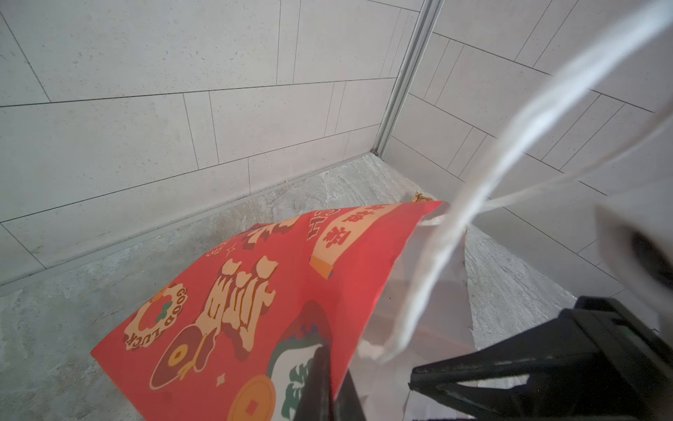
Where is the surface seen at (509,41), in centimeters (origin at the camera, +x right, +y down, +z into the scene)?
(40.2, -36.9, 52.1)

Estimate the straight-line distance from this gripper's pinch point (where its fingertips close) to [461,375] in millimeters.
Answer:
80

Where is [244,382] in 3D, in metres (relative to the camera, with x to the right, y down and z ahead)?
(-0.040, 0.074, 0.113)

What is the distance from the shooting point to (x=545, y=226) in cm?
59.2

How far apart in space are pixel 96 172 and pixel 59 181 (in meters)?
0.038

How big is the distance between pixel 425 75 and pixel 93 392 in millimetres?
865

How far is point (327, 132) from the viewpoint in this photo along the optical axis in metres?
0.603

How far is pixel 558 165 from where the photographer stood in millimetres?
536

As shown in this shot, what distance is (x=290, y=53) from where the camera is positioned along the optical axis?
16.56 inches

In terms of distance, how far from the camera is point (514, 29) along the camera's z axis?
50.9 cm

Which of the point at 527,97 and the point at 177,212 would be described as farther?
the point at 527,97

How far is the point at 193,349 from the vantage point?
0.146 metres

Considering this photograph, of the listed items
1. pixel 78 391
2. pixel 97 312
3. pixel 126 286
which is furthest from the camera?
pixel 126 286

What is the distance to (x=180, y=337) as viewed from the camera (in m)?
0.159

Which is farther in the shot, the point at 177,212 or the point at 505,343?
the point at 177,212

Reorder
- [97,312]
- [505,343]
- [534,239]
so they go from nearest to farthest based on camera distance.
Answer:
1. [505,343]
2. [97,312]
3. [534,239]

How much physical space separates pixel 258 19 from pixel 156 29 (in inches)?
5.57

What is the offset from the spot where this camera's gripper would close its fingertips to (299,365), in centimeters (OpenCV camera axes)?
(-1.3, 0.9, 0.7)

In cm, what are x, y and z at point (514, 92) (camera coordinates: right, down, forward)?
(43.3, -27.6, 54.6)

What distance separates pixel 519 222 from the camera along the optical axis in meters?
0.630

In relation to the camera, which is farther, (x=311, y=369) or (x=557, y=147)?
(x=557, y=147)

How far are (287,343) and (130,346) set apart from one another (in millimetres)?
146

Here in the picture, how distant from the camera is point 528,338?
0.374 feet

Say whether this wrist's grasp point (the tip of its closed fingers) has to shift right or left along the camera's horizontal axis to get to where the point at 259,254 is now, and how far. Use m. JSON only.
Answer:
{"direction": "left", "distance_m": 0.049}

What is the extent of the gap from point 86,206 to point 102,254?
0.068 metres

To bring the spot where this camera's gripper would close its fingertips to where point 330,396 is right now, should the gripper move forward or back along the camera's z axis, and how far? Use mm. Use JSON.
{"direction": "back", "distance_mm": 25}

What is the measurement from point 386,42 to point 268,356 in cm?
66.6
